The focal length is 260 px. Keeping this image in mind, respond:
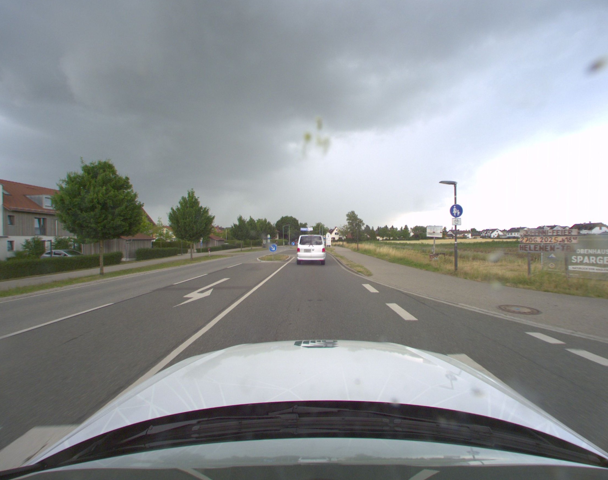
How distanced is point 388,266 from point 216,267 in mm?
10504

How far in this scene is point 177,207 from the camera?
28.4 m

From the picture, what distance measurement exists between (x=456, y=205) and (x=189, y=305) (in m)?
11.1

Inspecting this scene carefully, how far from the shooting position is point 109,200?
1604 centimetres

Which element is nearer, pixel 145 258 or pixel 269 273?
pixel 269 273

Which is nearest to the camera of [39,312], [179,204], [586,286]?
[39,312]

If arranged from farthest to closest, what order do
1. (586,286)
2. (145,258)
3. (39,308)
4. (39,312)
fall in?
(145,258) > (586,286) > (39,308) > (39,312)

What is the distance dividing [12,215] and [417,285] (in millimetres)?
44068

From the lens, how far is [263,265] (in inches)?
656

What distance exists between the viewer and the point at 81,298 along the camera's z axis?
7.92 m

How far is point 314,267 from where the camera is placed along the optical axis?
52.8 ft

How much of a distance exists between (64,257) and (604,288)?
30.2 metres

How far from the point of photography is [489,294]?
7241 mm

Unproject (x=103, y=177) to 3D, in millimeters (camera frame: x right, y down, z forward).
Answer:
(-11932, -3663, 16285)

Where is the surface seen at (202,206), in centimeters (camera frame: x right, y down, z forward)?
(-1081, -350, 2882)

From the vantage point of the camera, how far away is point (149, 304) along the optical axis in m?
6.73

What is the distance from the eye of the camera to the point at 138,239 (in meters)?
31.2

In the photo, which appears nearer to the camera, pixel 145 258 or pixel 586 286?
pixel 586 286

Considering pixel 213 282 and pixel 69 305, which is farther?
pixel 213 282

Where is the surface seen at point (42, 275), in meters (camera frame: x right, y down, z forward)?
(-17.55, 2.37, 18.48)

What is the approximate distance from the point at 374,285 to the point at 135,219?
1570 centimetres

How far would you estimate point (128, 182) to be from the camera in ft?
58.4

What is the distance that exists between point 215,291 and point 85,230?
13.2 m
